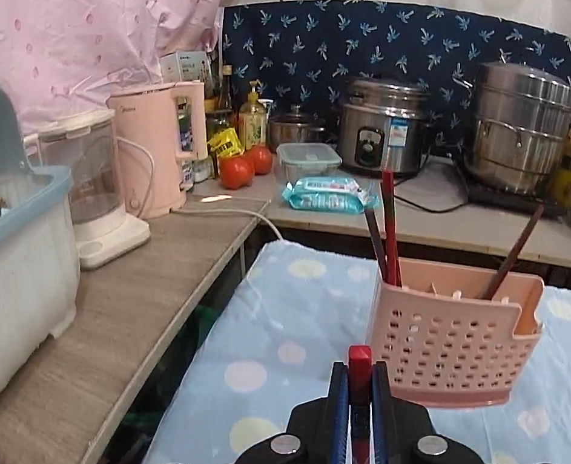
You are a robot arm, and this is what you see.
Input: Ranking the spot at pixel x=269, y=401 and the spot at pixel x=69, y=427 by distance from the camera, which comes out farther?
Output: The spot at pixel x=269, y=401
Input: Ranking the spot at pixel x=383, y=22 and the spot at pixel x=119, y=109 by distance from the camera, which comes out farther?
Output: The spot at pixel x=383, y=22
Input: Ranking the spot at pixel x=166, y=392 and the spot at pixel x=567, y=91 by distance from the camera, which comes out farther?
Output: The spot at pixel x=567, y=91
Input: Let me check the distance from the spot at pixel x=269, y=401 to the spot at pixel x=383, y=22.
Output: 112.9 cm
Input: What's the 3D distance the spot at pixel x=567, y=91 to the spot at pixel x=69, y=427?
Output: 109.8 cm
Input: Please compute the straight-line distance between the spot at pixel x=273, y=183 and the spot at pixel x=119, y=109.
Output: 44.2 cm
